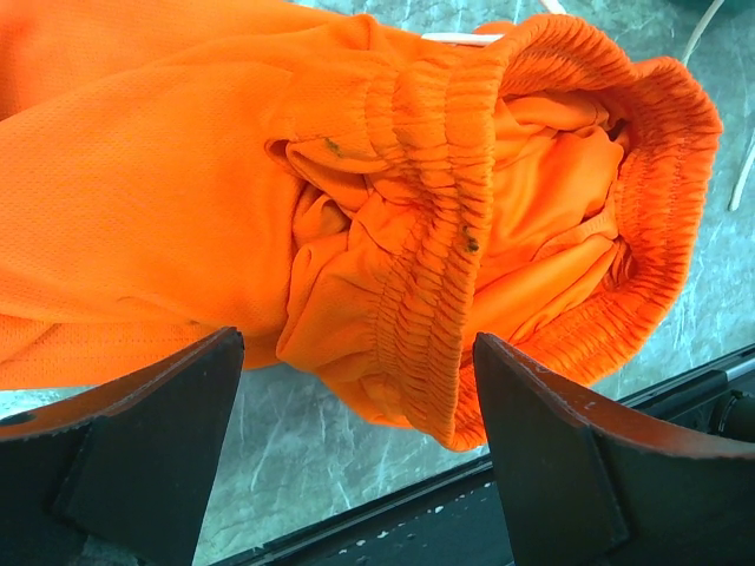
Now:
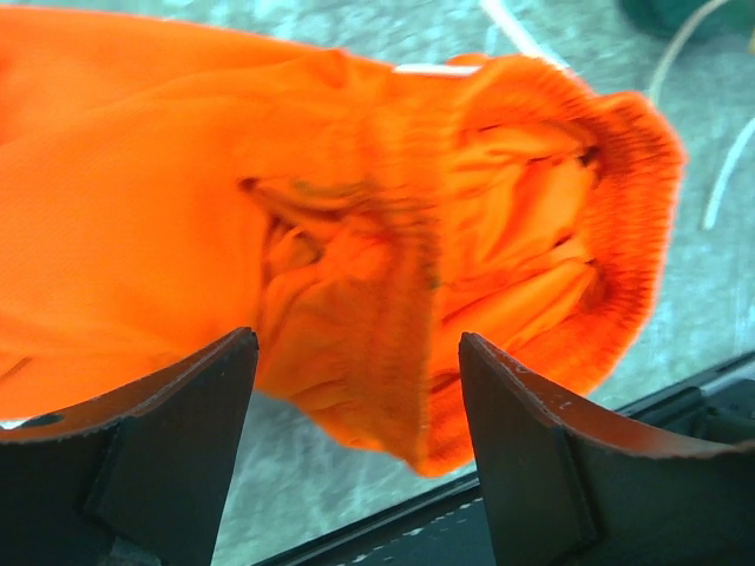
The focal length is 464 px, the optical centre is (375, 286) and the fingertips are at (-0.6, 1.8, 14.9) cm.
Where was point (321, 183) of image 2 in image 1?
[354, 144]
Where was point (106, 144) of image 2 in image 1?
[129, 109]
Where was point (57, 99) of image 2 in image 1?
[77, 66]
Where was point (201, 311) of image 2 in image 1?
[228, 279]
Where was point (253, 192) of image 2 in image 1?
[282, 156]
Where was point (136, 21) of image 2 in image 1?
out of view
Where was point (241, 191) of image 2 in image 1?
[269, 155]
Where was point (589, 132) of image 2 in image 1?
[620, 103]
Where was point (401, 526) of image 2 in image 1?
[424, 504]
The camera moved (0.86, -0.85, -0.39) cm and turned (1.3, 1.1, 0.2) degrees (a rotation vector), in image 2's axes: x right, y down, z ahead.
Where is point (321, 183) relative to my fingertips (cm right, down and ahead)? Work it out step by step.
In image 1: (354, 144)
Lens distortion: small
Corrected for the turn = (354, 144) rotated by (-1.3, -1.1, -0.2) degrees = (345, 155)
Disparity in y = 155 − 183 = -28 px
Pixels from centre = 155 − 286 = -131 px
Depth = (focal length × move down − pixels from centre × move ahead) ÷ disparity = (464 × (-0.85) − (-131) × (-0.39)) ÷ (-28) = (-394.4 − 51.09) ÷ (-28) = -445.49 ÷ (-28) = 15.9 cm
Right of the camera = (x − centre x) × depth ÷ focal length = (321 − 375) × 15.9 ÷ 464 = -1.9 cm
Down from the camera = (y − centre y) × depth ÷ focal length = (183 − 286) × 15.9 ÷ 464 = -3.5 cm
Offset = (right, down, depth) − fingertips = (-1.9, -3.5, 15.9) − (-0.6, 1.8, 14.9) = (-1.3, -5.3, 1.0) cm
If I closed now, would that point be between the fingertips? no
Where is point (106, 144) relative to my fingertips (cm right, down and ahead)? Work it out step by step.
In image 1: (129, 109)
Lens distortion: small
Corrected for the turn = (129, 109) rotated by (-1.3, -1.1, -0.2) degrees = (119, 120)
Disparity in y = 120 − 144 = -24 px
Pixels from centre = 120 − 286 = -166 px
Depth = (focal length × move down − pixels from centre × move ahead) ÷ disparity = (464 × (-0.85) − (-166) × (-0.39)) ÷ (-24) = (-394.4 − 64.74) ÷ (-24) = -459.14 ÷ (-24) = 19.1 cm
Right of the camera = (x − centre x) × depth ÷ focal length = (106 − 375) × 19.1 ÷ 464 = -11.1 cm
Down from the camera = (y − centre y) × depth ÷ focal length = (144 − 286) × 19.1 ÷ 464 = -5.8 cm
Offset = (right, down, depth) − fingertips = (-11.1, -5.8, 19.1) − (-0.6, 1.8, 14.9) = (-10.5, -7.6, 4.2) cm
If I closed now, would that point be between the fingertips? no
